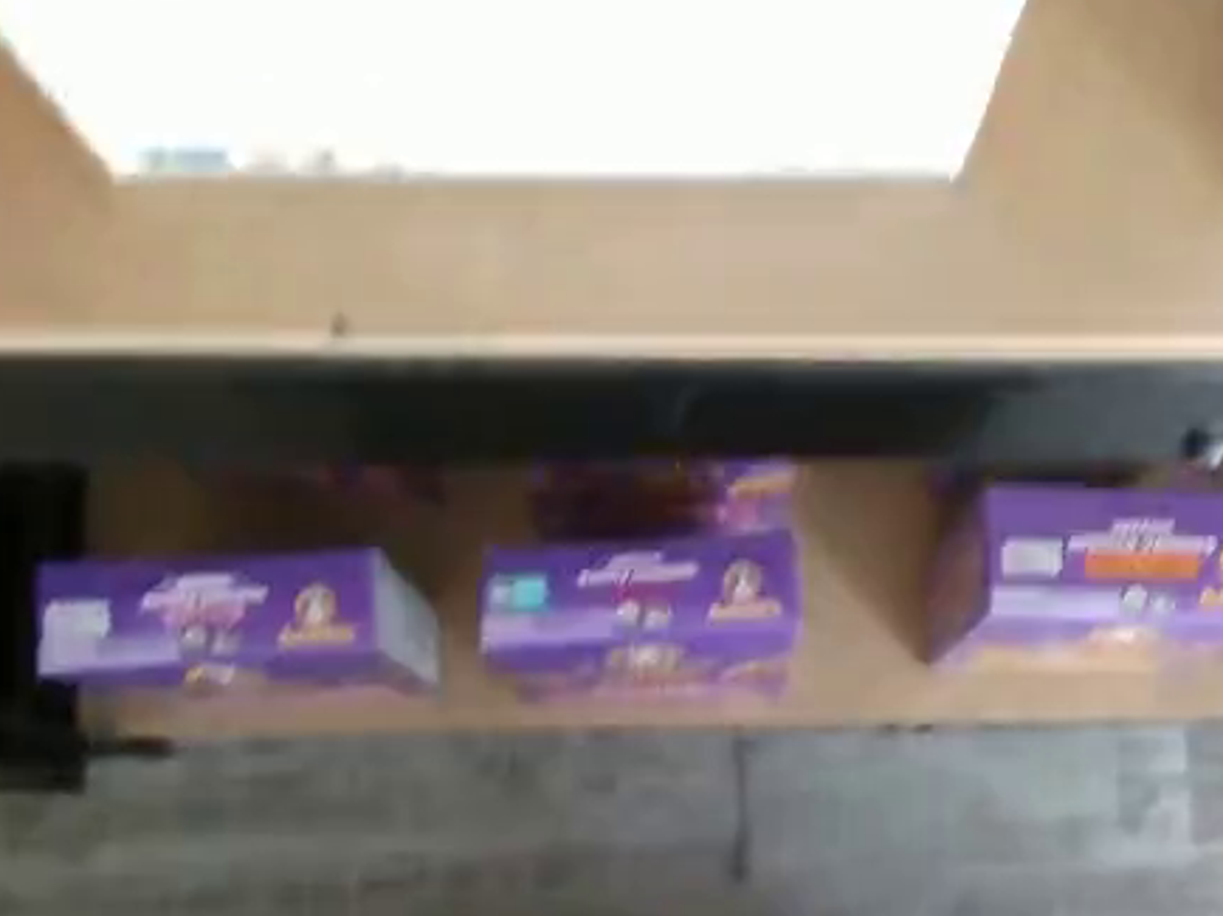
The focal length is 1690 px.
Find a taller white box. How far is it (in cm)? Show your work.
Position in the image: (472, 40)
Edges: (1, 39), (1010, 39)
Apparent size = 1010 - 1 = 1009 px
True size: about 14.1 cm
Depth = focal length * true size / apparent size = 1690 * 14.1 / 1009 = 23.6 cm
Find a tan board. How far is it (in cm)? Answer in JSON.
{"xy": [1097, 238], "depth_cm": 29.2}
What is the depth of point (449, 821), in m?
0.979
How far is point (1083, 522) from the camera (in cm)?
73.8
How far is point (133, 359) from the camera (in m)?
0.285
